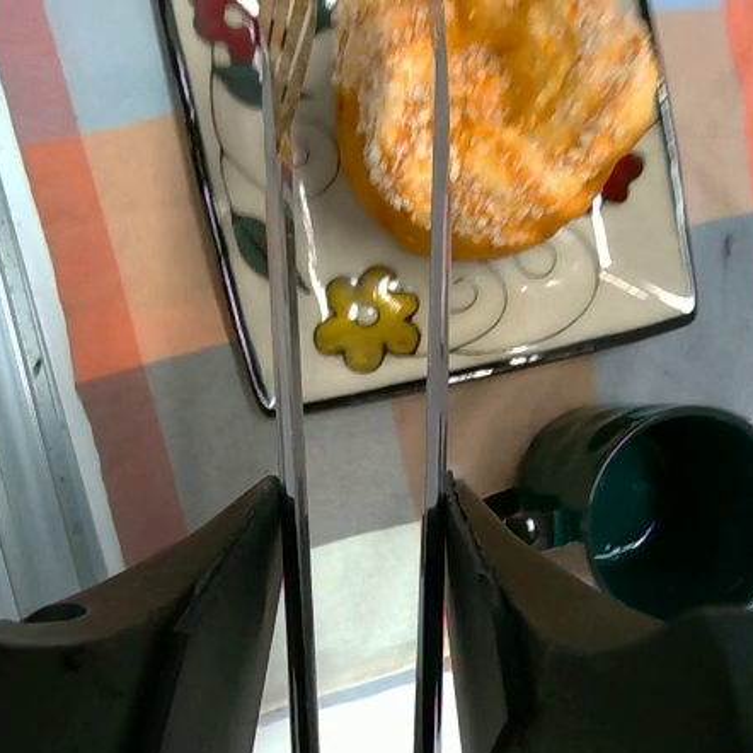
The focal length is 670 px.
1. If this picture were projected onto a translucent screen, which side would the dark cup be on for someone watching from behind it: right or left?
left
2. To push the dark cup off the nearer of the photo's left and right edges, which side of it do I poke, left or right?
left
